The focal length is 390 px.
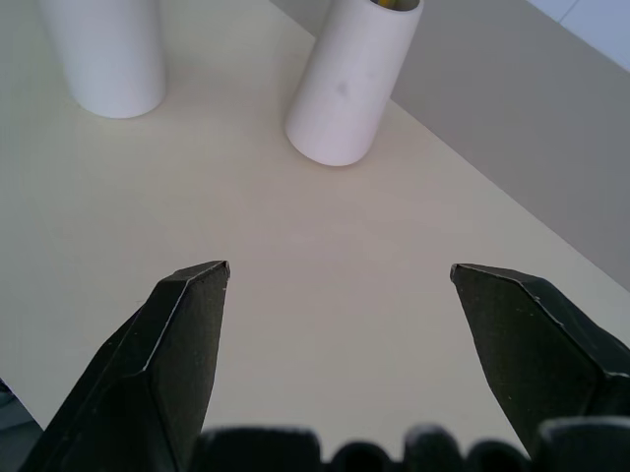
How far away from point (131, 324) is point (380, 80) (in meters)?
0.270

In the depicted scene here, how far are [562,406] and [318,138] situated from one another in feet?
0.972

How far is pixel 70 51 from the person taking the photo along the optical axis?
27.7cm

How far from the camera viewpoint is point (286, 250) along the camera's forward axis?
30.8cm

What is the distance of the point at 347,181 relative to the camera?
1.179 ft

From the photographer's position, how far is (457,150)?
425mm

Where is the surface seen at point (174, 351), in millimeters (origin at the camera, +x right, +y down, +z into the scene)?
(-23, 20, 66)

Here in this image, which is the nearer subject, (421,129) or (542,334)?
(542,334)

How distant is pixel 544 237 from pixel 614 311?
93mm

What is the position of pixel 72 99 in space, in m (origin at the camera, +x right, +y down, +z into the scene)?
(-0.198, -0.113, 0.320)

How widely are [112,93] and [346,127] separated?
0.187 m

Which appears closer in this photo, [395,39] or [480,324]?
[480,324]

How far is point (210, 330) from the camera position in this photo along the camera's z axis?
88 millimetres

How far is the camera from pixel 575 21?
1.933 feet

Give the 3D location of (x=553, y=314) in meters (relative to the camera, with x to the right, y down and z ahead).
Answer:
(0.043, 0.014, 0.067)

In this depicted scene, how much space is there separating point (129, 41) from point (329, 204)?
0.194 m

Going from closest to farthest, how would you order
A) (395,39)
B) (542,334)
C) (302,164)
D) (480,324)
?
(542,334) < (480,324) < (395,39) < (302,164)

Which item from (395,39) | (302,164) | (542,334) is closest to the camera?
(542,334)

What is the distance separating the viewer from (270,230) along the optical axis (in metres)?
0.313

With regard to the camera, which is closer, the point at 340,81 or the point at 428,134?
the point at 340,81

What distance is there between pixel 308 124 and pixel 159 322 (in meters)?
0.287

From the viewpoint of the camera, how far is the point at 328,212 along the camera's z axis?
0.337 metres

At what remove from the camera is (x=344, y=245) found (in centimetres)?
32.5
